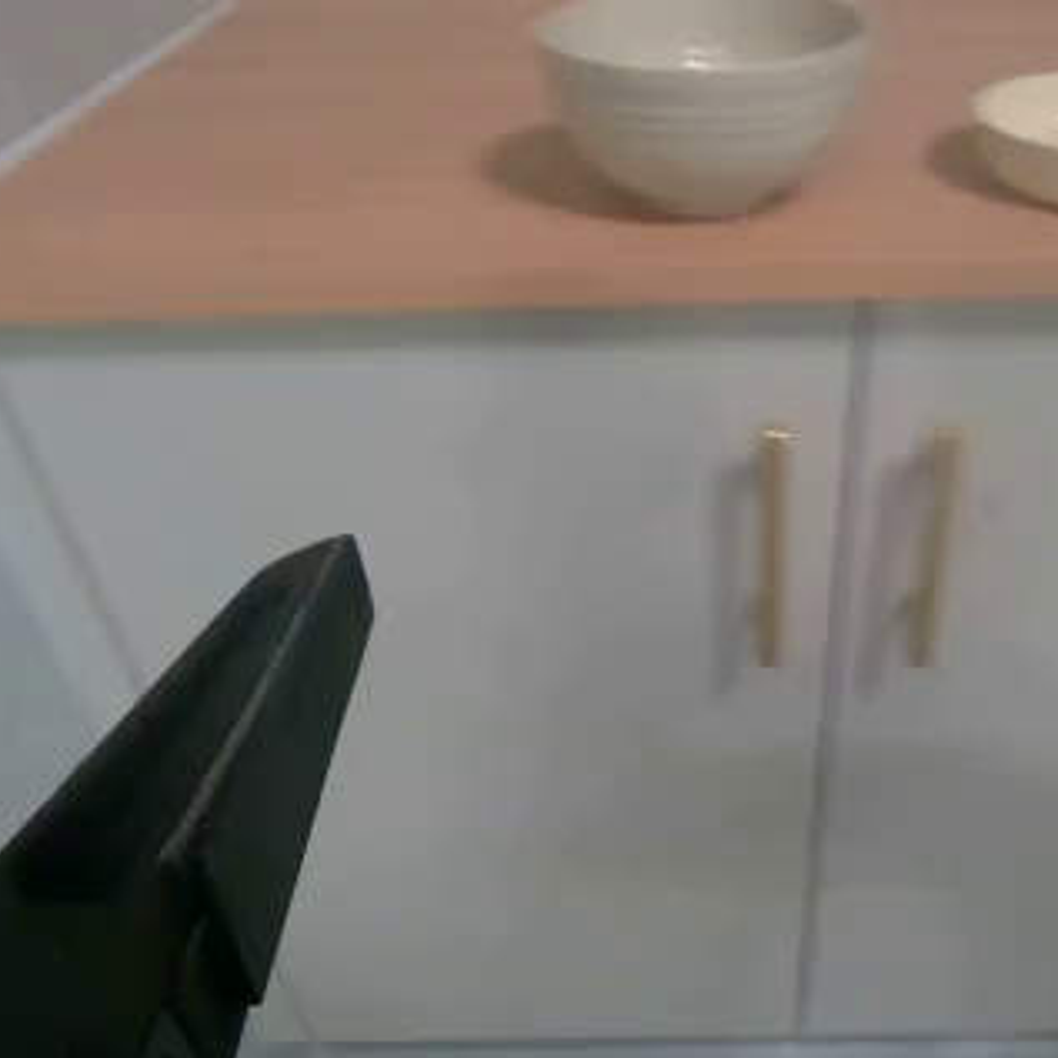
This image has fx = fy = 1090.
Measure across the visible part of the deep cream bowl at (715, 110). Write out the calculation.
Actual span ≈ 11.5 cm
Edge pixels: (555, 110), (846, 110)
Span in pixels = 846 - 555 = 291 px
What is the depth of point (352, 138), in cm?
54.9
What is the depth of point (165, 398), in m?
0.453
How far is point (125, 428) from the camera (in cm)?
46.2
